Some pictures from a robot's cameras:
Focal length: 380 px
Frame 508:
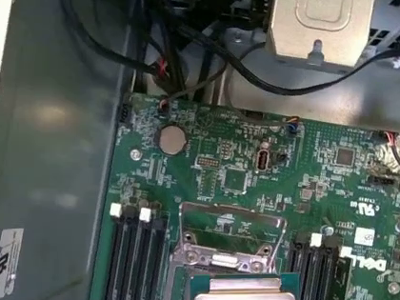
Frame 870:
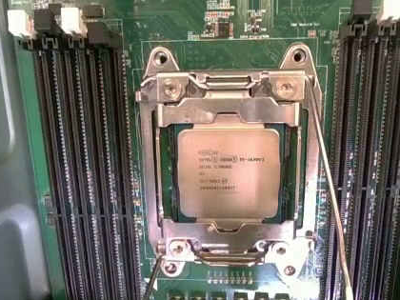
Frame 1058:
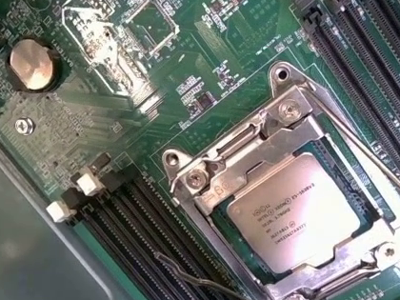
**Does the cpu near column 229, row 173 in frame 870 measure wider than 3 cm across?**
yep

